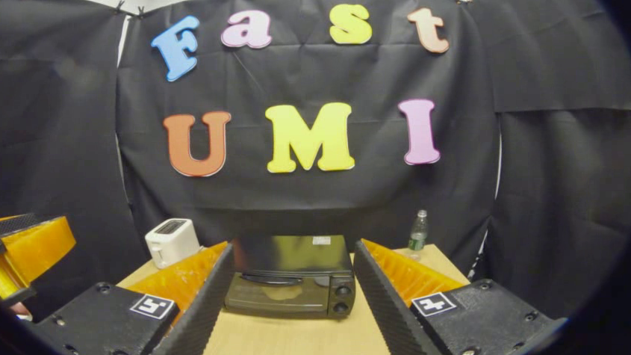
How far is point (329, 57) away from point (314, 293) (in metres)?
0.941

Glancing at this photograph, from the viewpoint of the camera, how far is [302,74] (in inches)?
34.62

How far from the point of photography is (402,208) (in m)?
0.974

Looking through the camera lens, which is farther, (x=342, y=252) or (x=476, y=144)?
(x=476, y=144)

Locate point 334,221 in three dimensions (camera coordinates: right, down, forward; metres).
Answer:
(0.079, 0.208, 0.973)

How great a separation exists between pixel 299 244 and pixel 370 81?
30.00 inches

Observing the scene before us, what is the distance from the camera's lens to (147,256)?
2.881 feet

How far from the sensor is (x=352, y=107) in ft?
3.013

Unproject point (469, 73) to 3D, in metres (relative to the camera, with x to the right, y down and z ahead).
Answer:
(0.765, -0.529, 0.866)

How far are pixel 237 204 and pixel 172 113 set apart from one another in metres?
0.521

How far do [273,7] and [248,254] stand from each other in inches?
43.65

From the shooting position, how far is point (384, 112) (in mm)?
921

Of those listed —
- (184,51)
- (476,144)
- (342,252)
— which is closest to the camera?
(342,252)

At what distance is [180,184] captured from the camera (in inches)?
35.28

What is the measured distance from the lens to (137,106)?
2.478ft

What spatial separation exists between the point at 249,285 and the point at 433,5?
1.552 metres

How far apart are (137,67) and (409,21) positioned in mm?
1297

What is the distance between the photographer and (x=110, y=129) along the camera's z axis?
69.7 centimetres

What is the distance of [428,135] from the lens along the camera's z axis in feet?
3.025

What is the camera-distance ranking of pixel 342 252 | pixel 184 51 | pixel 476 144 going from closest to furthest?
pixel 342 252 < pixel 184 51 < pixel 476 144

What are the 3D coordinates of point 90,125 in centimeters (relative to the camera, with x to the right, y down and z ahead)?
(-92.6, -21.1, 62.9)

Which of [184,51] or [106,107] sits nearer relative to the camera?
[106,107]

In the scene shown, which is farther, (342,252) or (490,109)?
(490,109)
